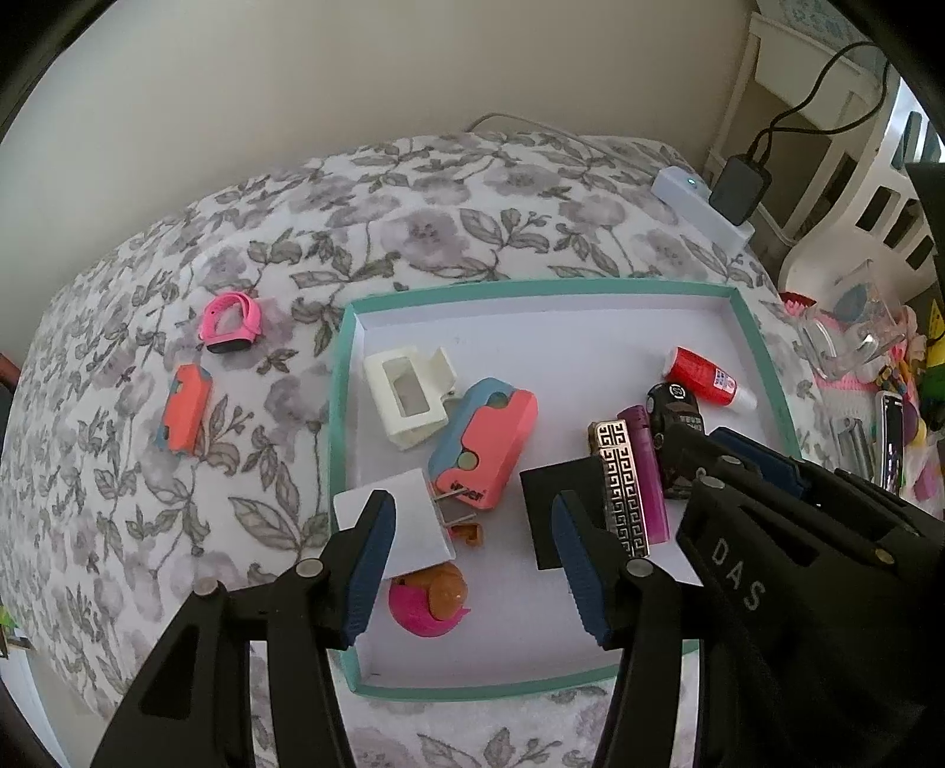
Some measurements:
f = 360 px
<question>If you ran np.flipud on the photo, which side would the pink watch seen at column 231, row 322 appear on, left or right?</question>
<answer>left</answer>
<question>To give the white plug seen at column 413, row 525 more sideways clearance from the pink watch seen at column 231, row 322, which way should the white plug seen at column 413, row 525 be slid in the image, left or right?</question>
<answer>right</answer>
